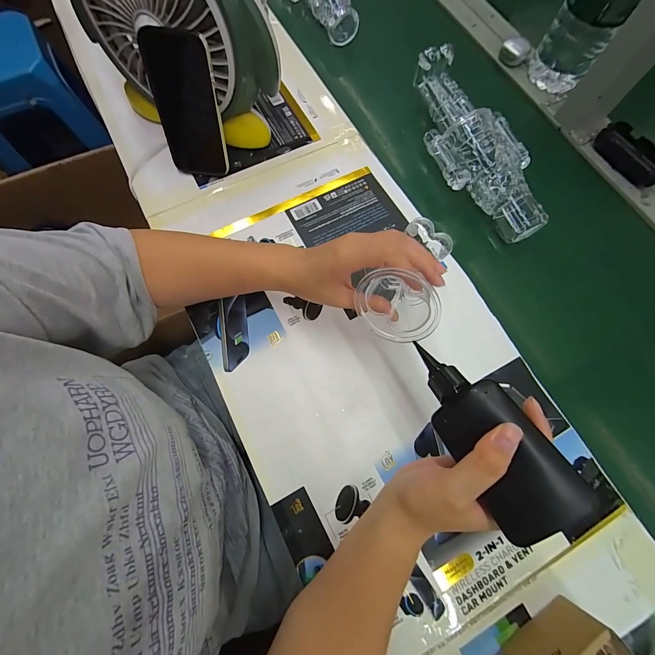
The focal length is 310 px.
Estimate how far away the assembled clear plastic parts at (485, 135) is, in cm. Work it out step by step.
Edge pixels: (418, 56), (543, 228)
True size ≈ 29.7 cm
Apparent size = √((543 - 418)² + (228 - 56)²) = 213 px
Distance from the camera = focal length × true size / apparent size = 310 × 29.7 / 213 = 43.2 cm
